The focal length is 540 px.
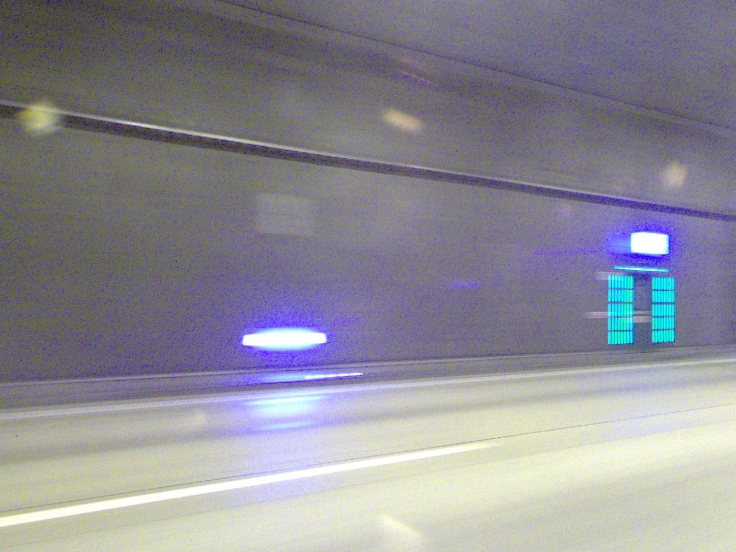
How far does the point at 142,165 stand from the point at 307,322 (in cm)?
369

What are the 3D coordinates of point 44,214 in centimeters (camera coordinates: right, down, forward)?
(-472, -85, 837)

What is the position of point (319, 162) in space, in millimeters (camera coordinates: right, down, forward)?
(-890, -2040, 10365)

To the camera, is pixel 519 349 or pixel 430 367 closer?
pixel 430 367

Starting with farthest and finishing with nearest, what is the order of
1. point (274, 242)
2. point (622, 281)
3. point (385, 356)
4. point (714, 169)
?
1. point (714, 169)
2. point (622, 281)
3. point (385, 356)
4. point (274, 242)

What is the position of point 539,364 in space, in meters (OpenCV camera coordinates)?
(3.66, 1.82, 11.20)

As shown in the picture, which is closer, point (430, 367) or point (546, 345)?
point (430, 367)

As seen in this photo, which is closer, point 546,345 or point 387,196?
point 387,196

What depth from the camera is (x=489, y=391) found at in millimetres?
8149

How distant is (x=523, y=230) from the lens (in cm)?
1250

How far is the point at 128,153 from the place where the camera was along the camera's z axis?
8902mm

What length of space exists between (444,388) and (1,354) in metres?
6.41

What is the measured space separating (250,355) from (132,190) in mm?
3191

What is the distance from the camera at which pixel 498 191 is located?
1222 cm

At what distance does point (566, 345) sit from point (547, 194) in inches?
143

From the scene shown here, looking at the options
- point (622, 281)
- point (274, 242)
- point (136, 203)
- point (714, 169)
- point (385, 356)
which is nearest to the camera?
point (136, 203)

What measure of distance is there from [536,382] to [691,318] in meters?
9.43

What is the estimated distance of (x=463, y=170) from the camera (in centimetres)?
1158

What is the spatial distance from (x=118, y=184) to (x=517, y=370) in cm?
762

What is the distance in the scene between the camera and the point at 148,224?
902cm

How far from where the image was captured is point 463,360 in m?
10.9

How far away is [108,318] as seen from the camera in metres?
8.68

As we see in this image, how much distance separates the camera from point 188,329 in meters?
9.20
